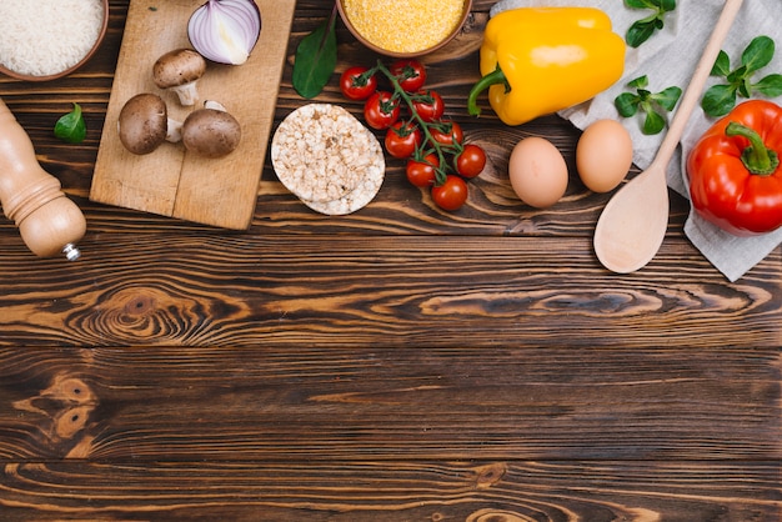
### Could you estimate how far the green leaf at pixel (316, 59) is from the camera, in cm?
Looks like 85.8 centimeters.

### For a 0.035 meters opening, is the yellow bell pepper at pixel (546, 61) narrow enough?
No

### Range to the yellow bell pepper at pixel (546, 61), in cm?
Roughly 81.8 centimeters from the viewpoint.

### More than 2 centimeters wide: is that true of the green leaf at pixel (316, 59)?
Yes

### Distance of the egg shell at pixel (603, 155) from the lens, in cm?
That's 82.4 centimeters.

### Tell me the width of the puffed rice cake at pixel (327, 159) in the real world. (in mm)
Something like 90 millimeters.

